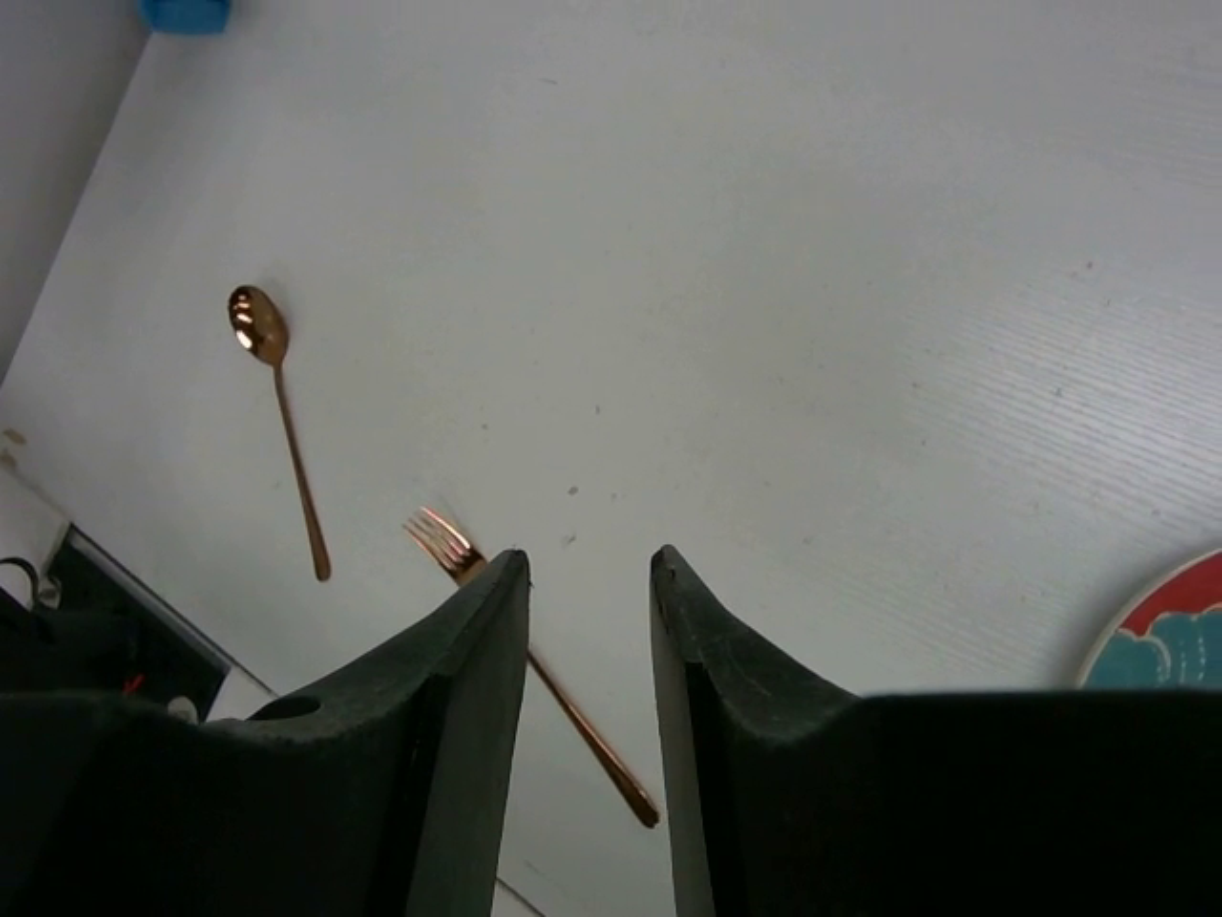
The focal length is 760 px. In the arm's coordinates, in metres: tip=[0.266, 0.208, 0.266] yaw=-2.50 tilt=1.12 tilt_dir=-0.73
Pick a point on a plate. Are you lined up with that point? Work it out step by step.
Plate: pixel (1165, 640)
Going straight down, the gripper lands at: (798, 594)
Error right in the image ≈ 0.145 m
Error up in the image ≈ -0.022 m
Image right, in the arm's axes = (cos(yaw), sin(yaw)) = (cos(-2.50), sin(-2.50)) = (-0.801, -0.598)
Image up, in the arm's axes = (-sin(yaw), cos(yaw)) = (0.598, -0.801)
Move = error right × image right + error up × image up = 0.145 × (-0.801, -0.598) + (-0.022) × (0.598, -0.801) = (-0.129, -0.069) m
New position = tip + move = (0.266, 0.208) + (-0.129, -0.069) = (0.137, 0.139) m
Distance to move = √((-0.129)² + (-0.069)²) = 0.146 m
Lined up (within 0.02 m)? 0.146 ≥ 0.02, so no
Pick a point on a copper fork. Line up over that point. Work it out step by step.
Copper fork: pixel (443, 543)
Going straight down, the gripper lands at: (798, 594)
Error right in the image ≈ -0.204 m
Error up in the image ≈ 0.035 m
Image right, in the arm's axes = (cos(yaw), sin(yaw)) = (cos(-2.50), sin(-2.50)) = (-0.801, -0.598)
Image up, in the arm's axes = (-sin(yaw), cos(yaw)) = (0.598, -0.801)
Move = error right × image right + error up × image up = -0.204 × (-0.801, -0.598) + 0.035 × (0.598, -0.801) = (0.184, 0.094) m
New position = tip + move = (0.266, 0.208) + (0.184, 0.094) = (0.450, 0.302) m
Distance to move = √(0.184² + 0.094²) = 0.207 m
Lined up to begin with (within 0.02 m)? 0.207 ≥ 0.02, so no
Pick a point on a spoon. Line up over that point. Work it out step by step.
Spoon: pixel (260, 329)
Going straight down, the gripper lands at: (798, 594)
Error right in the image ≈ -0.335 m
Error up in the image ≈ 0.179 m
Image right, in the arm's axes = (cos(yaw), sin(yaw)) = (cos(-2.50), sin(-2.50)) = (-0.801, -0.598)
Image up, in the arm's axes = (-sin(yaw), cos(yaw)) = (0.598, -0.801)
Move = error right × image right + error up × image up = -0.335 × (-0.801, -0.598) + 0.179 × (0.598, -0.801) = (0.375, 0.057) m
New position = tip + move = (0.266, 0.208) + (0.375, 0.057) = (0.641, 0.265) m
Distance to move = √(0.375² + 0.057²) = 0.379 m
Lined up to begin with (within 0.02 m)? 0.379 ≥ 0.02, so no
